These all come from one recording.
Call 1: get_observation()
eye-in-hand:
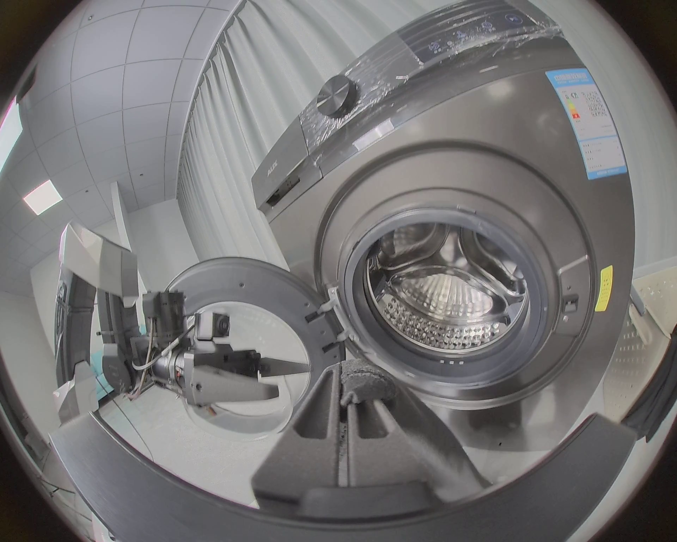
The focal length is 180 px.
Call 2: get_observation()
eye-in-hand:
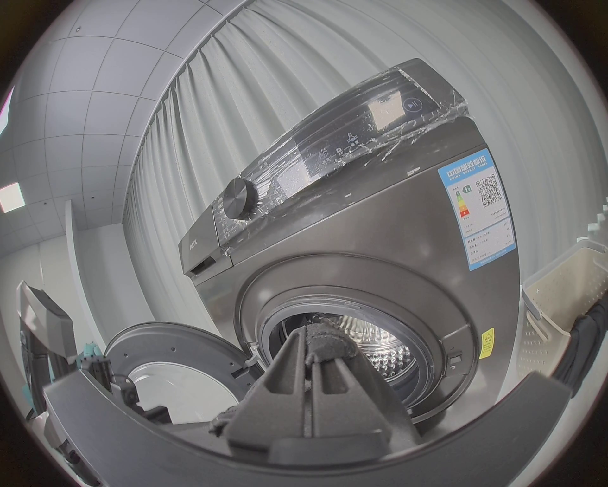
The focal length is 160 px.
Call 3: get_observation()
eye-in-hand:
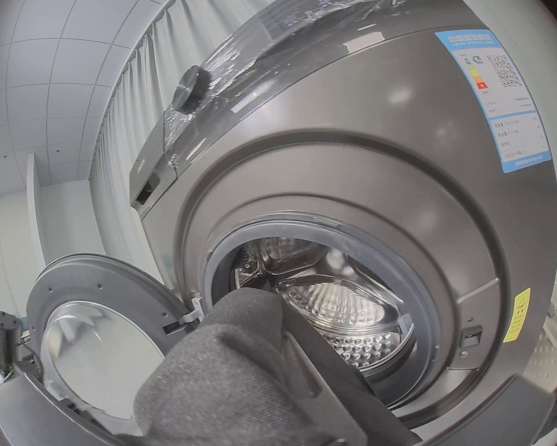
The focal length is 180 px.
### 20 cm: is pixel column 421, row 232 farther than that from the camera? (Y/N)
N.

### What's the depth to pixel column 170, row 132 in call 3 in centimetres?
Pixel column 170, row 132 in call 3 sits about 20.0 cm away.

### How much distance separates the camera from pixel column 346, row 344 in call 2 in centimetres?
7.3 cm from the camera.

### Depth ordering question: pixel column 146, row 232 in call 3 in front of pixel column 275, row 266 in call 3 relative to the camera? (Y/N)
Y.

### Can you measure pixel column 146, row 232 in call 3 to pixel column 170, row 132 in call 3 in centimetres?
Just about 22.4 cm.

